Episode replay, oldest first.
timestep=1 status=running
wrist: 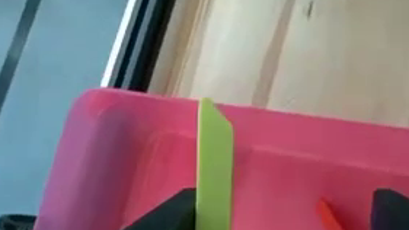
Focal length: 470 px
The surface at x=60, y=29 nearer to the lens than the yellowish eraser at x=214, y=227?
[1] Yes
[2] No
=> [2]
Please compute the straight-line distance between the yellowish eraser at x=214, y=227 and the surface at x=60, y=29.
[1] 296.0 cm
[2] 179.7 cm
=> [2]
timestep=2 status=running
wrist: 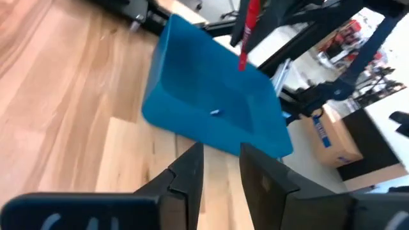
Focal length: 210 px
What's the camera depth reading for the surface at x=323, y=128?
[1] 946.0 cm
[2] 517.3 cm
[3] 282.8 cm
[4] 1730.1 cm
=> [3]
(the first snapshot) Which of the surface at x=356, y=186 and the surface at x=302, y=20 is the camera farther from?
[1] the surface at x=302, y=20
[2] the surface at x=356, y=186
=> [1]
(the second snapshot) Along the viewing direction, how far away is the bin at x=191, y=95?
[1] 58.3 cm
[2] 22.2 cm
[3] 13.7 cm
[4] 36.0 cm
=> [4]
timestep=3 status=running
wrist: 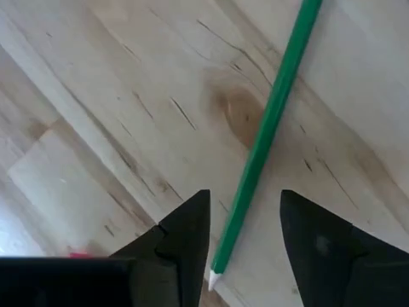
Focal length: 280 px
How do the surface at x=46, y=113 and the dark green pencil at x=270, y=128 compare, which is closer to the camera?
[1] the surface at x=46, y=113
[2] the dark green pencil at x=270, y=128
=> [2]
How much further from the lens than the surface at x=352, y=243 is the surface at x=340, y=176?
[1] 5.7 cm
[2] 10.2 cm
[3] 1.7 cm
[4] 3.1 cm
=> [1]
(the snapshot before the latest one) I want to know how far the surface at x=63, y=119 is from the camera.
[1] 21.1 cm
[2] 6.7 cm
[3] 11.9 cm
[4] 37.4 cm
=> [1]
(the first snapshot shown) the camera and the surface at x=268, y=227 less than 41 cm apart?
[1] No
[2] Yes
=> [2]
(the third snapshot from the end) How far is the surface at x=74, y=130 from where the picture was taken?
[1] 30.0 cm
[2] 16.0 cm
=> [1]
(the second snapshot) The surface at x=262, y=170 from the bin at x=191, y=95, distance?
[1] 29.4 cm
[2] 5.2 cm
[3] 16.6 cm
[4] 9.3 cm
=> [1]
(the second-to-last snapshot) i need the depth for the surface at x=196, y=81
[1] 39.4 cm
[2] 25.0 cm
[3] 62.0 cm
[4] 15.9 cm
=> [1]
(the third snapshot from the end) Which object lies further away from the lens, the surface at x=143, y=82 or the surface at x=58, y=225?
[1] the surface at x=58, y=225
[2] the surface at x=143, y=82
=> [2]
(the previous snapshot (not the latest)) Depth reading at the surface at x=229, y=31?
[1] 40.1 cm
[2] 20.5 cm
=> [1]
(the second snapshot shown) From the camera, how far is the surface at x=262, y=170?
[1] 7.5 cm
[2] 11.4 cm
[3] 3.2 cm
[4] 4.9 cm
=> [1]
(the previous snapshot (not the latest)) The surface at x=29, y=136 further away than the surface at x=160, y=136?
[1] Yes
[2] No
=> [2]
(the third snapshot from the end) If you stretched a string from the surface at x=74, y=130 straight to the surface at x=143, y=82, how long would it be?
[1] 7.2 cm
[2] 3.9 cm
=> [1]
